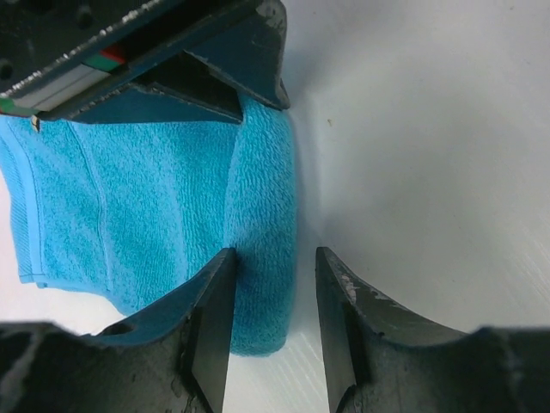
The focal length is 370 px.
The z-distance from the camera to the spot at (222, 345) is 0.11 m.
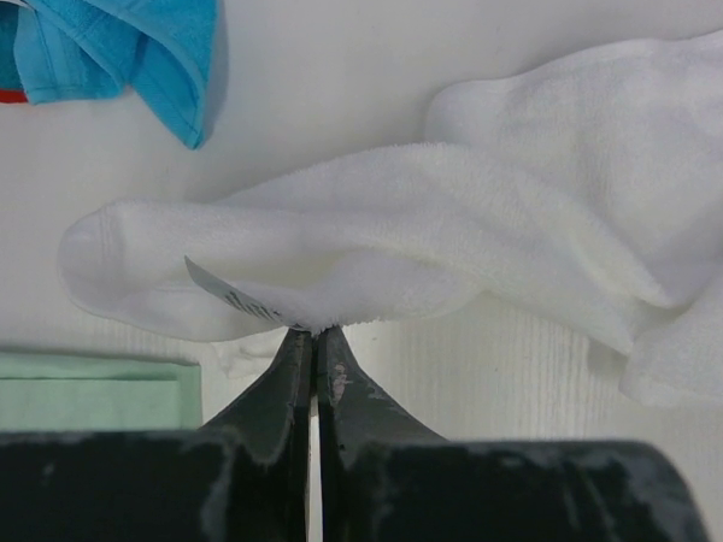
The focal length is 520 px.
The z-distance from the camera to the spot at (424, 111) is 0.29 m.
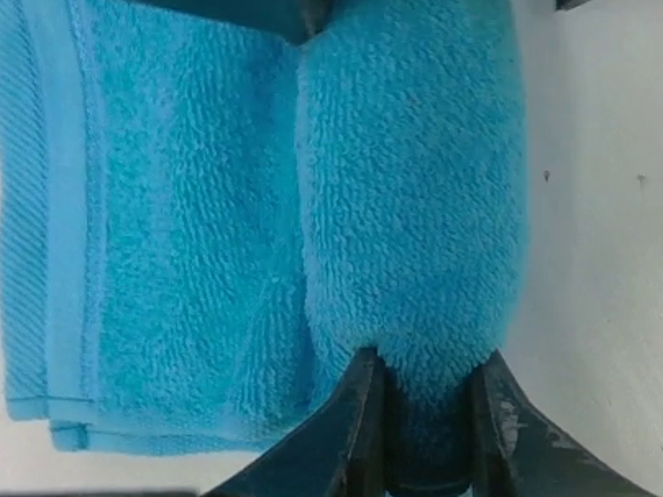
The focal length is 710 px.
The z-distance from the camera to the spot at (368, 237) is 0.13 m.
